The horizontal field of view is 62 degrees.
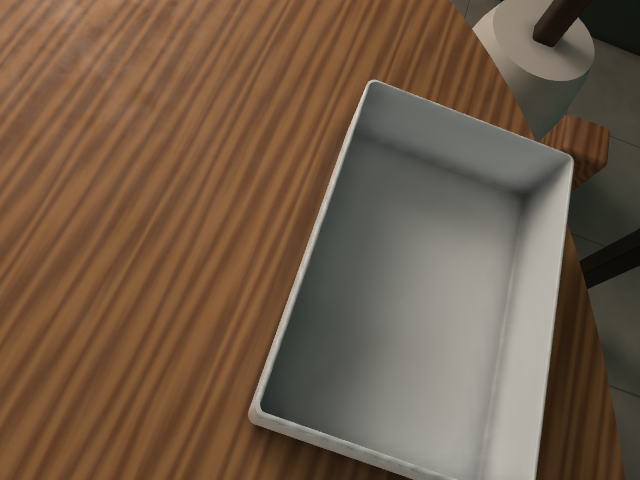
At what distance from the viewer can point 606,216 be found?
1.78 m

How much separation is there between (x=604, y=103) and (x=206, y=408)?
1.93 meters

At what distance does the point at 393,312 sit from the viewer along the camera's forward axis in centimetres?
71.2

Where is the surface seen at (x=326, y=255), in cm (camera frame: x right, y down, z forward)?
(0.9, 2.1, 72.5)

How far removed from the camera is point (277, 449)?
0.63m

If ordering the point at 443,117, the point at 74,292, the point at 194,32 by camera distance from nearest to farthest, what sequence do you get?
the point at 74,292
the point at 443,117
the point at 194,32

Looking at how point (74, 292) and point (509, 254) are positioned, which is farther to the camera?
point (509, 254)

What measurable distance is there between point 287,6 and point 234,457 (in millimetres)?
696

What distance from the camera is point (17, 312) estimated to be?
0.63 meters

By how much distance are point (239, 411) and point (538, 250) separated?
44.3 cm

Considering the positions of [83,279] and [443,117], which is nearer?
[83,279]

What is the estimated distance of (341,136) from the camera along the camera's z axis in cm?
80.8

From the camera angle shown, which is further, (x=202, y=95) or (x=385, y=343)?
(x=202, y=95)

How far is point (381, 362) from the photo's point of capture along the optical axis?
683mm

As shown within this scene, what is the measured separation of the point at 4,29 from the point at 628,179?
1882mm

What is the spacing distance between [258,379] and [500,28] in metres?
1.11

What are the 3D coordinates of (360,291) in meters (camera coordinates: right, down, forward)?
(0.054, 0.069, 0.714)

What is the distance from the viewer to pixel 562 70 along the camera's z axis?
1318 millimetres

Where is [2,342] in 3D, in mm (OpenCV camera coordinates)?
(-366, 118, 614)

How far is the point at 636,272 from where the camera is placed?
1.72m

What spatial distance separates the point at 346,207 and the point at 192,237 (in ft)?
0.71

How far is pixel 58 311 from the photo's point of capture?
63.8 centimetres

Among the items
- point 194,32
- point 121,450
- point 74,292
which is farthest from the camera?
point 194,32
